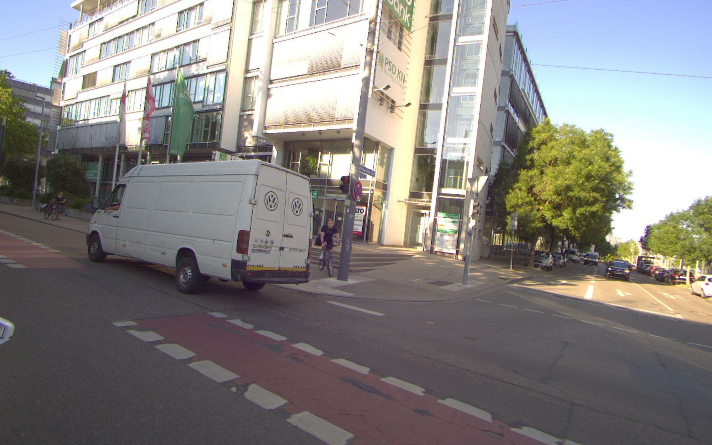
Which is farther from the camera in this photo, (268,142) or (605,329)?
(268,142)

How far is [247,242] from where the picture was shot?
6.16m

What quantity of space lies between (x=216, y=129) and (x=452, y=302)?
88.4ft

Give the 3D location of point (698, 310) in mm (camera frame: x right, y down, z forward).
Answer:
(15725, 3445, 16883)

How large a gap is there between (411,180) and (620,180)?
535 inches

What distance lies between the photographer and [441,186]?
25.7 m

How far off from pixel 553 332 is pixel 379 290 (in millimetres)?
4500

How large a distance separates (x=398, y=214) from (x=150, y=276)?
1929cm

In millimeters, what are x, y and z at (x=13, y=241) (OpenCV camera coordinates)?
(-10320, 255, 10971)

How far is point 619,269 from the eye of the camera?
112 ft

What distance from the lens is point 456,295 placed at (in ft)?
37.2

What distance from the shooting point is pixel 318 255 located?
7405 millimetres

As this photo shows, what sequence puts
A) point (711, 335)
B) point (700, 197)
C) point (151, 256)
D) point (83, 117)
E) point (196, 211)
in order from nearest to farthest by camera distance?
1. point (196, 211)
2. point (151, 256)
3. point (711, 335)
4. point (700, 197)
5. point (83, 117)

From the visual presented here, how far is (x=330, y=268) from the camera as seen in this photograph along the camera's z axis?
12388 millimetres

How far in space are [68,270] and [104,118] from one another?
1699 inches

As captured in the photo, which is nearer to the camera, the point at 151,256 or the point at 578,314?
the point at 151,256

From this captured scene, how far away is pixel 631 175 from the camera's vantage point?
25430 millimetres

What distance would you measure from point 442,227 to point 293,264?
1756 centimetres

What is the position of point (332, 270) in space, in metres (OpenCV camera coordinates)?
(-0.85, 1.22, 12.37)

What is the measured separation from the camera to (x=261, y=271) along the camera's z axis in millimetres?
6013

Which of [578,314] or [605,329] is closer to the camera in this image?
[605,329]

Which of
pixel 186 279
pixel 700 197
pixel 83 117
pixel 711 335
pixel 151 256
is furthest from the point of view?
pixel 83 117

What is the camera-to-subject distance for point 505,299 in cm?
1170
